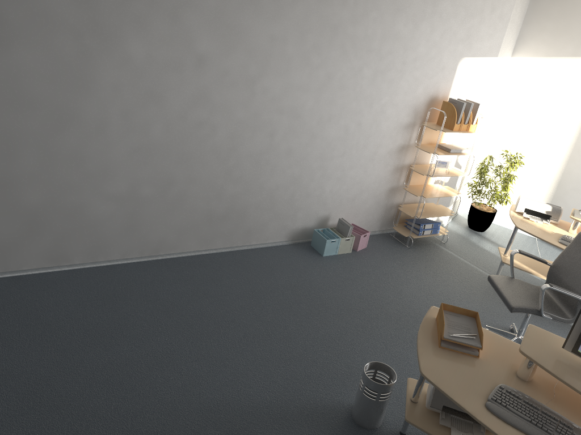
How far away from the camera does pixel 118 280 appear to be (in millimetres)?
4204

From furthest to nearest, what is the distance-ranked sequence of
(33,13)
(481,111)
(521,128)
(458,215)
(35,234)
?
1. (458,215)
2. (521,128)
3. (481,111)
4. (35,234)
5. (33,13)

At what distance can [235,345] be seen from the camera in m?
3.70

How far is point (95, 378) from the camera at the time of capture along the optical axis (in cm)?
319

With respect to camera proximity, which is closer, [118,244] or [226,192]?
[118,244]

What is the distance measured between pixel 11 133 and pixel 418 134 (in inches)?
157

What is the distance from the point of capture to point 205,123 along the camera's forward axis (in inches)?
169

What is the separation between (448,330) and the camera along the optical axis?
9.54 feet

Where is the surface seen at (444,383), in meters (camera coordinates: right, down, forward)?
(0.79, 0.86, 2.59)

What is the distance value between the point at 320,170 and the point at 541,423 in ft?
10.6

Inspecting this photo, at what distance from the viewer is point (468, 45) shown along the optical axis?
540cm

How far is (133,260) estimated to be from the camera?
4493mm

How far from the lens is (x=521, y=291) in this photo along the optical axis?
4.07m

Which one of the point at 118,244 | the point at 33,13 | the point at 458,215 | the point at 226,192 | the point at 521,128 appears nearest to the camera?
the point at 33,13

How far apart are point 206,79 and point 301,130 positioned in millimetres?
1090

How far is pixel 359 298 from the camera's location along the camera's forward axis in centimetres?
458

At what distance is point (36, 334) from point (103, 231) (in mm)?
1070

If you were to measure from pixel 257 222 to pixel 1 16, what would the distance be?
107 inches

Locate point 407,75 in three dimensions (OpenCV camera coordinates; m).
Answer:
(1.20, -1.46, 5.16)

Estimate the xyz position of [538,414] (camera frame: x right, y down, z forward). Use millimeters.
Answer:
(1215, 965, 2464)

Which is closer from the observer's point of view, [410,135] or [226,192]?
[226,192]

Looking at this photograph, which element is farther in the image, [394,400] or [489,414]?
[394,400]

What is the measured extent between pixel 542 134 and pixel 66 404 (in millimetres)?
6052
